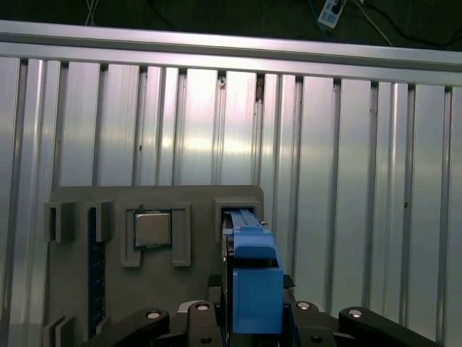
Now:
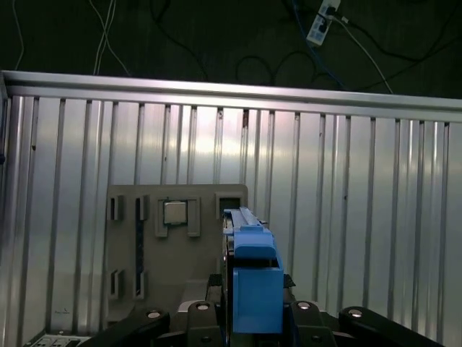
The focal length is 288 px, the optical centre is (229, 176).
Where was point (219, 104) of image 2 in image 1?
[220, 66]
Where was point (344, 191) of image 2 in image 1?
[406, 195]
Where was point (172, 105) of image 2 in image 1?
[149, 67]
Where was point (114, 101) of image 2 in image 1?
[62, 61]
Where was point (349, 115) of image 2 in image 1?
[412, 83]
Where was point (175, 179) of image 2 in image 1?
[153, 179]
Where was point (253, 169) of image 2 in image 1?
[272, 165]
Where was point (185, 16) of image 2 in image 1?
out of view
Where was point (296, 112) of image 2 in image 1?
[335, 78]
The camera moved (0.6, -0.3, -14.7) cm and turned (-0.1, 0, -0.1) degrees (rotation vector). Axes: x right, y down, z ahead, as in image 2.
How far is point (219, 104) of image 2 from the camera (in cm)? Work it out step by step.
Same point in image 1: (220, 66)
Lens distortion: small
Without the rotation = (220, 66) rotated by (0.1, 0, 0.1) degrees = (220, 65)
Parallax in y = 65 - 104 = -39 px
Pixels from centre = 65 - 176 = -111 px
Depth = (focal length · move down - pixels from centre · move ahead) / parallax = (288 · (-0.3) - (-111) · (-14.7)) / (-39) = (-86.4 - 1631.7) / (-39) = -1718.1 / (-39) = 44.1 cm
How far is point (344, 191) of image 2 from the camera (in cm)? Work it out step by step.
Same point in image 1: (406, 195)
Lens distortion: small
Without the rotation = (406, 195) rotated by (0.1, 0, 0.1) degrees = (406, 195)
Parallax in x = 406 - 344 = 62 px
Pixels from centre = 406 - 229 = 177 px
Depth = (focal length · move right - pixels from centre · move ahead) / parallax = (288 · 0.6 - 177 · (-14.7)) / 62 = (172.8 - (-2601.9)) / 62 = 2774.7 / 62 = 44.8 cm
